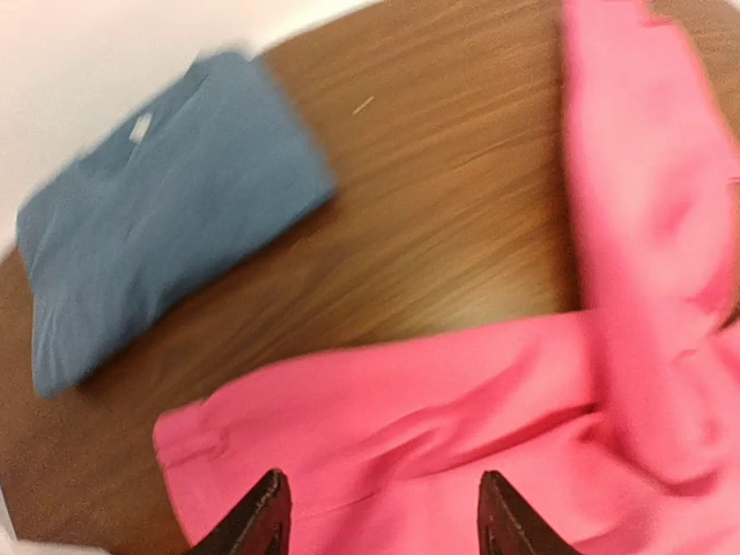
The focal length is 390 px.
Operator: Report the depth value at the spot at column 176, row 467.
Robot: about 20.1 cm
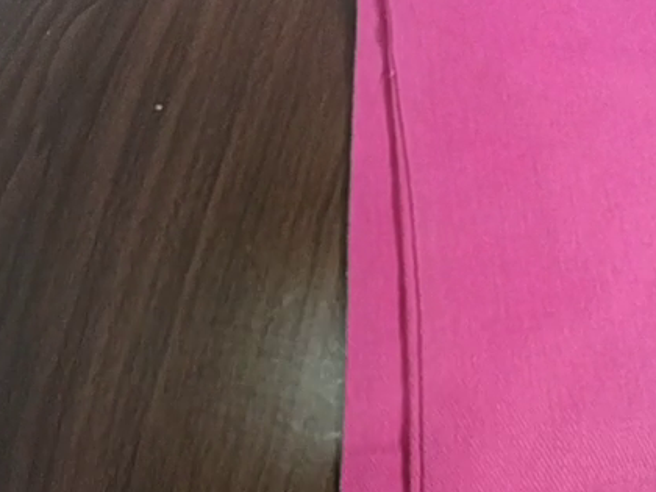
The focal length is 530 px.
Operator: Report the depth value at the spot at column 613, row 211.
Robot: about 15.3 cm
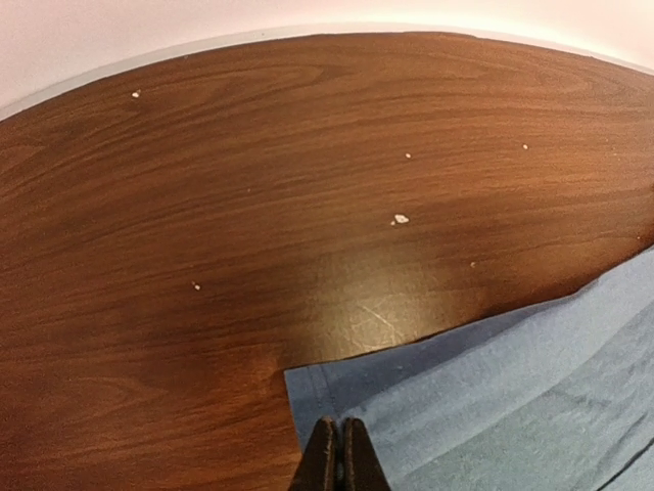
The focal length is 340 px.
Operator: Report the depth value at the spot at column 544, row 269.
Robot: about 21.4 cm
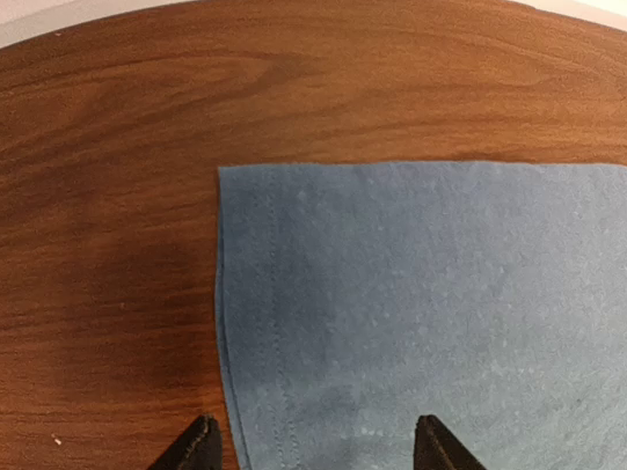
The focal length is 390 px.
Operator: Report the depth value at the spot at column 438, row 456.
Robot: about 7.2 cm
